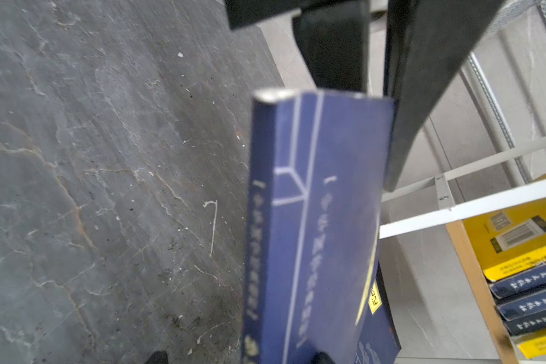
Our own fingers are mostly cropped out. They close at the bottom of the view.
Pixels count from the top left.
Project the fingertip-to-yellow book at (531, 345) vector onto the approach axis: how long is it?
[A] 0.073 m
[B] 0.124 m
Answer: A
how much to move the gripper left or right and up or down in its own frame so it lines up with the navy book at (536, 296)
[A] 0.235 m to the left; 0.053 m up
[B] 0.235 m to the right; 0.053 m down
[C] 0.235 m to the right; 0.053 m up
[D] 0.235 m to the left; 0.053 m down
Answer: B
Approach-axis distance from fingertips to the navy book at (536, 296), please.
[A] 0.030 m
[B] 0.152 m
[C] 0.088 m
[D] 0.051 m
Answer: C
